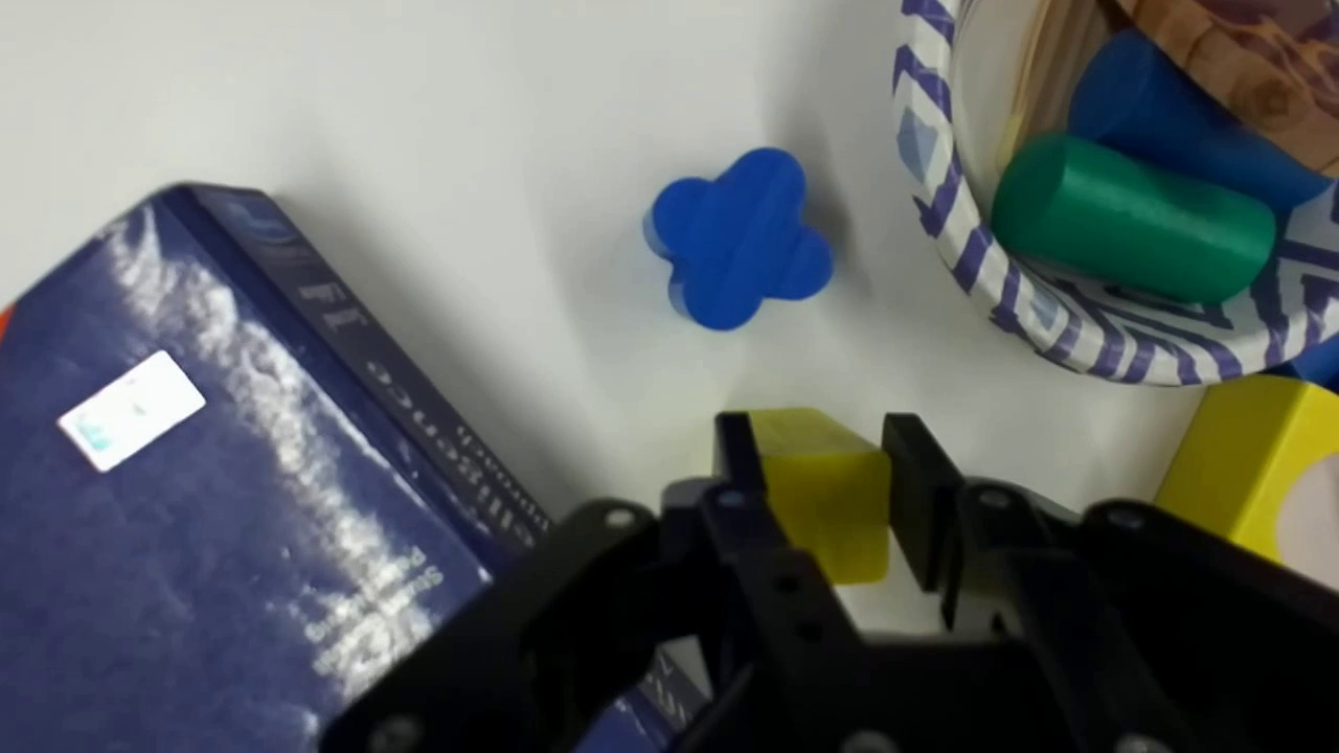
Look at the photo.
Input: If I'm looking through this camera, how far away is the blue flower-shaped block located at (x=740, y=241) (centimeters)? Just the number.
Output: 17.9
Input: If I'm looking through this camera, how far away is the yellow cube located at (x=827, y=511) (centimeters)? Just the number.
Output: 16.2
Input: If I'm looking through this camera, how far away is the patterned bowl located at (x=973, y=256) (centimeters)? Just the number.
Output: 18.7
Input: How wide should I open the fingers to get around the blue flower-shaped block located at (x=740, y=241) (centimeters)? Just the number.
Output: 3.4
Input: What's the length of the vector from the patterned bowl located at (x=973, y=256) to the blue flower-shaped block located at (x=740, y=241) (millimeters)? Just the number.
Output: 58
